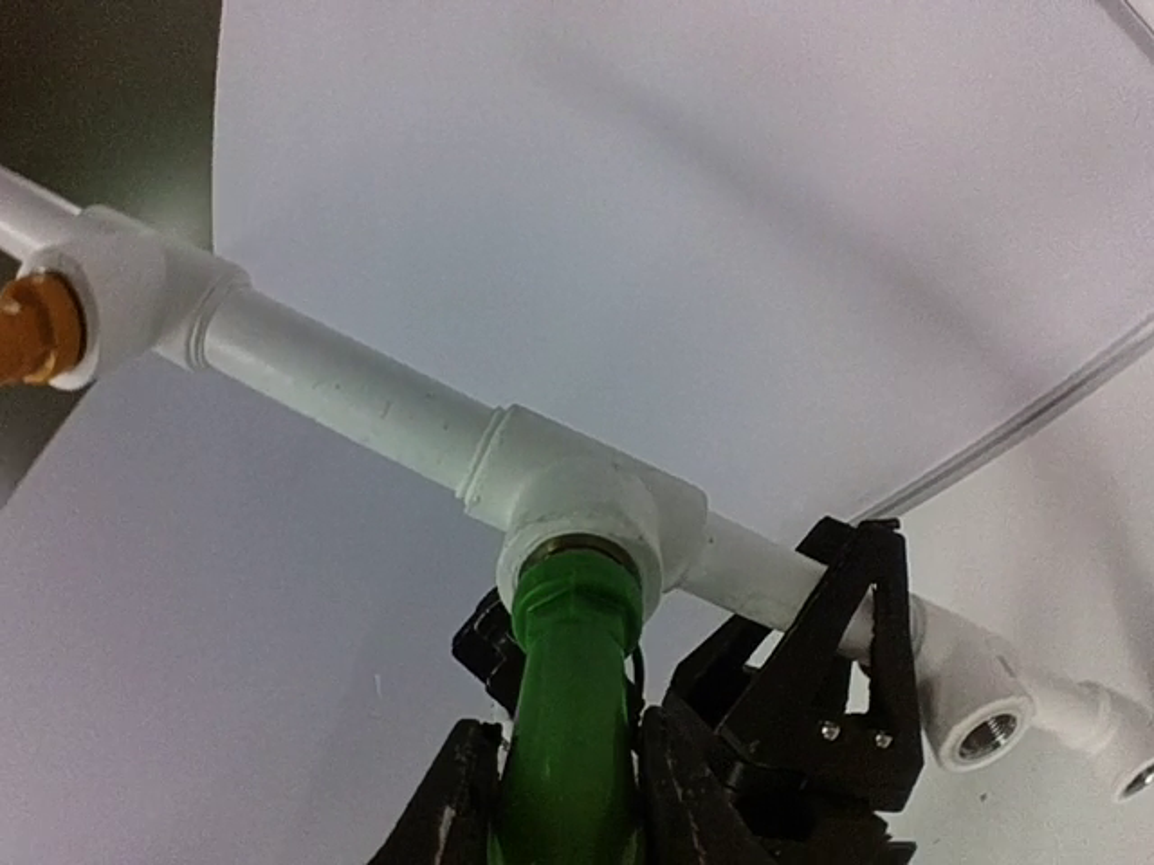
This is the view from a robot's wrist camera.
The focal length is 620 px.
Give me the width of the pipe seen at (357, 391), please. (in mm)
24
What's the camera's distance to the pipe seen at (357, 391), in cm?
15.6
